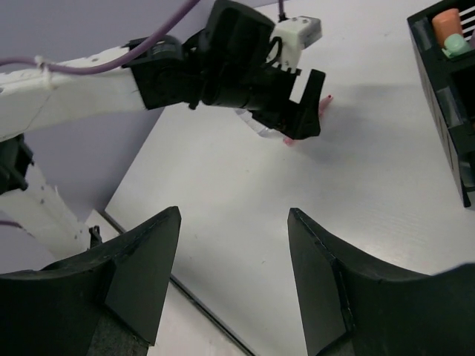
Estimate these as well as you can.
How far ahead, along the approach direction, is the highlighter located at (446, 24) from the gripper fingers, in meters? About 0.235 meters.
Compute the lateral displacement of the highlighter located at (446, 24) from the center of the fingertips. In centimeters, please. That's 21.6 centimeters to the right.
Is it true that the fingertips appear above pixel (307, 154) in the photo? No.
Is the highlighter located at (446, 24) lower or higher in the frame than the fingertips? In the frame, the highlighter located at (446, 24) appears higher than the fingertips.
